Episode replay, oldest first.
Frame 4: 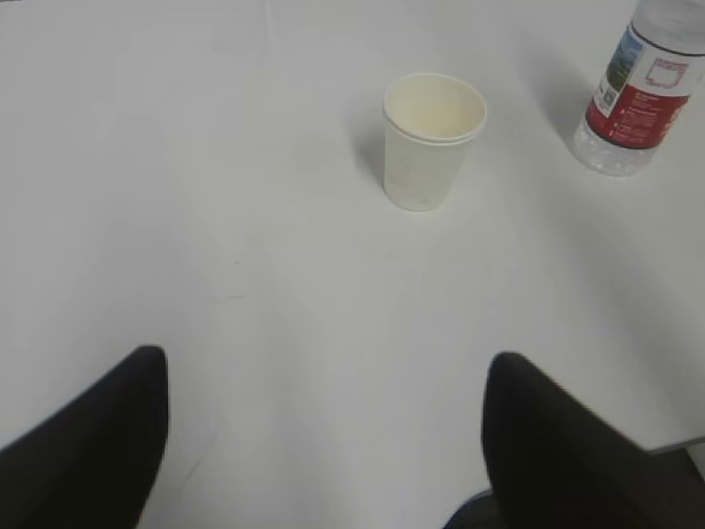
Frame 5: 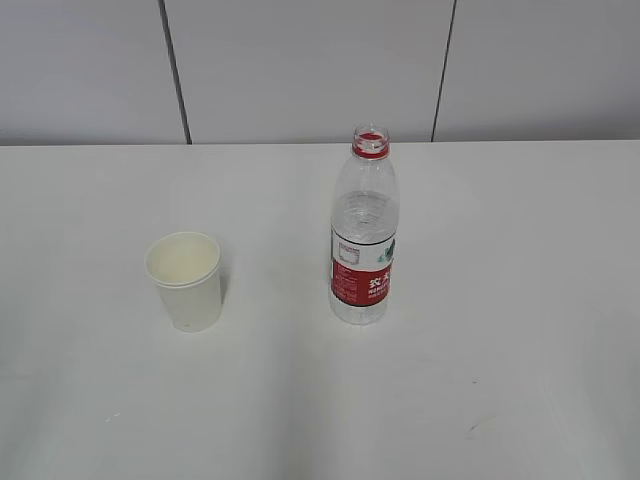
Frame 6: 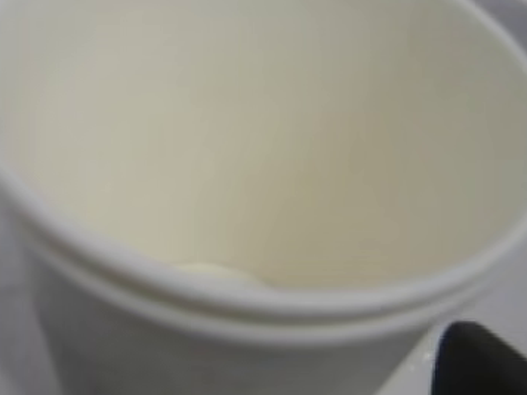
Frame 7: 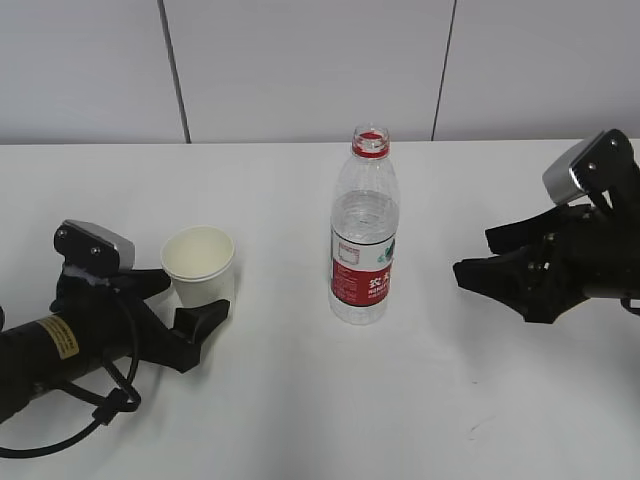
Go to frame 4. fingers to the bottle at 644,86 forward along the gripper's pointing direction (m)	0.327
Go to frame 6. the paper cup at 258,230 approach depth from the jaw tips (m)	0.030
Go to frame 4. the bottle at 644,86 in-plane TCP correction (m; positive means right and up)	0.224, 0.010
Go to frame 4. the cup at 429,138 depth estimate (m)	0.383
